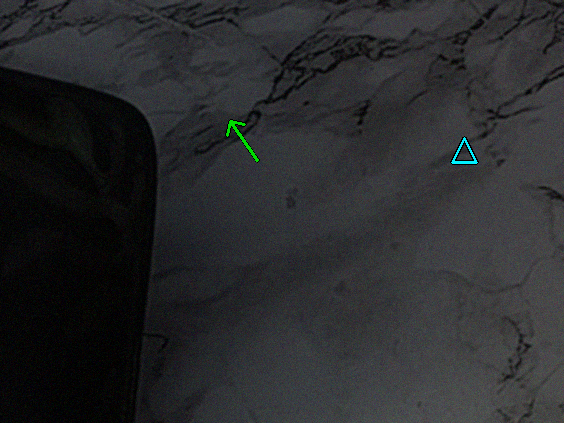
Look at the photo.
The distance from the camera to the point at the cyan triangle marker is 18.5 centimetres.
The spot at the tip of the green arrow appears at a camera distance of 18.0 centimetres.
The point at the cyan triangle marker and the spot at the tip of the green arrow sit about 6.9 centimetres from each other.
